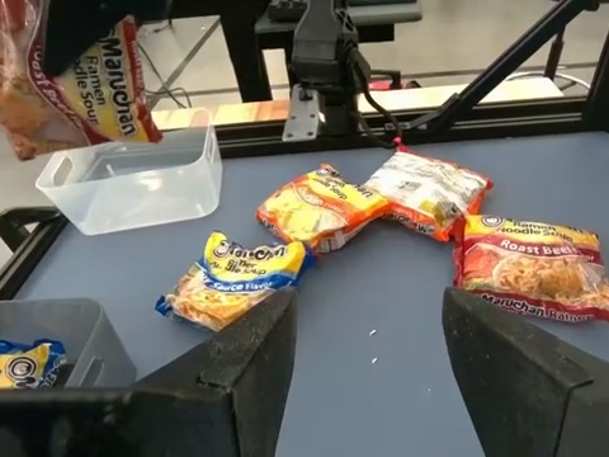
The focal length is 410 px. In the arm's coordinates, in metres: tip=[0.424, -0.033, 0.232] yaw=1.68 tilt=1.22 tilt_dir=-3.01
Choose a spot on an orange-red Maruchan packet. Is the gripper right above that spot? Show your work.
Orange-red Maruchan packet: pixel (528, 264)
Where the gripper would land: below the image
Gap right in the image: about 0.143 m
Gap up in the image: about 0.183 m
Image right, in the arm's axes = (cos(yaw), sin(yaw)) = (cos(1.68), sin(1.68)) = (-0.109, 0.994)
Image up, in the arm's axes = (-sin(yaw), cos(yaw)) = (-0.994, -0.109)
Move = gap right * image right + gap up * image up = 0.143 * (-0.109, 0.994) + 0.183 * (-0.994, -0.109) = (-0.197, 0.122) m
Goal = tip + move = (0.424, -0.033) + (-0.197, 0.122) = (0.227, 0.089) m
Distance to move = sqrt((-0.197)^2 + 0.122^2) = 0.232 m
Lined up (within 0.02 m)? 0.232 >= 0.02, so no
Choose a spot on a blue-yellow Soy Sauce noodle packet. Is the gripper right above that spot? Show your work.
Blue-yellow Soy Sauce noodle packet: pixel (237, 273)
Where the gripper would land: below the image
Gap right in the image: about -0.119 m
Gap up in the image: about 0.202 m
Image right, in the arm's axes = (cos(yaw), sin(yaw)) = (cos(1.68), sin(1.68)) = (-0.109, 0.994)
Image up, in the arm's axes = (-sin(yaw), cos(yaw)) = (-0.994, -0.109)
Move = gap right * image right + gap up * image up = -0.119 * (-0.109, 0.994) + 0.202 * (-0.994, -0.109) = (-0.188, -0.140) m
Goal = tip + move = (0.424, -0.033) + (-0.188, -0.140) = (0.236, -0.173) m
Distance to move = sqrt((-0.188)^2 + (-0.140)^2) = 0.234 m
Lined up (within 0.02 m)? 0.234 >= 0.02, so no
